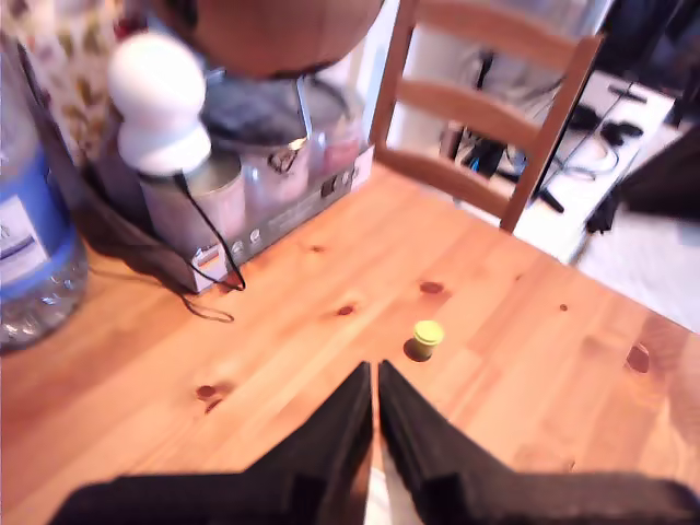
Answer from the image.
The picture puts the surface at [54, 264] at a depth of 0.451 metres.
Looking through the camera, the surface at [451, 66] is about 1.232 metres away.
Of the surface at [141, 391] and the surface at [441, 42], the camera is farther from the surface at [441, 42].
